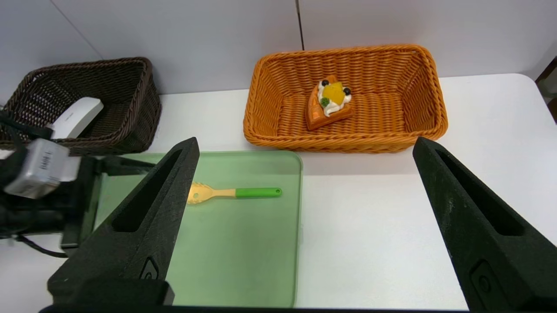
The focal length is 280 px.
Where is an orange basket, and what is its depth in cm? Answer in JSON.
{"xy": [387, 73], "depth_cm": 50.2}
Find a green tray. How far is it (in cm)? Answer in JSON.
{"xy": [235, 255], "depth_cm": 42.7}
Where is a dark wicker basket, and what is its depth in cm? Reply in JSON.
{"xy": [115, 81], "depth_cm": 58.7}
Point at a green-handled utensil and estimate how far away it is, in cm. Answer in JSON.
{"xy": [202, 192], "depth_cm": 48.1}
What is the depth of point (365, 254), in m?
0.397
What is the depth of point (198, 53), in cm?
53.2
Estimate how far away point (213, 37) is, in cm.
49.8
